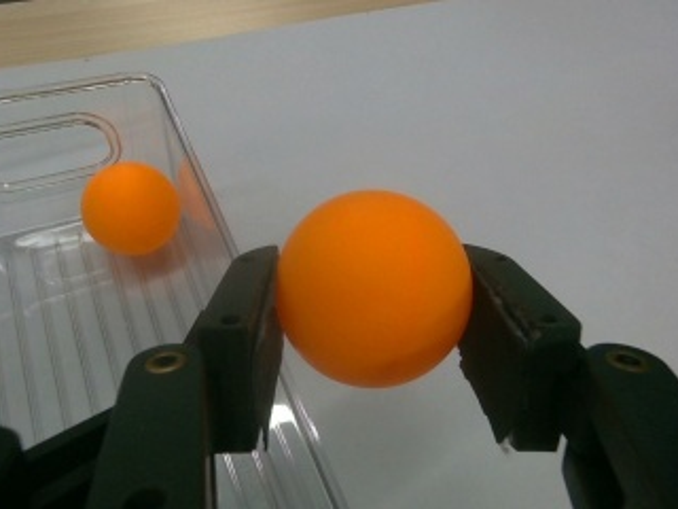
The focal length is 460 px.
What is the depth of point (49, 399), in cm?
17.8
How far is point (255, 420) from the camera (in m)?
0.075
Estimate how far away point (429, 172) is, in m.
0.271
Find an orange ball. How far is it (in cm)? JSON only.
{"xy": [376, 285], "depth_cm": 7.0}
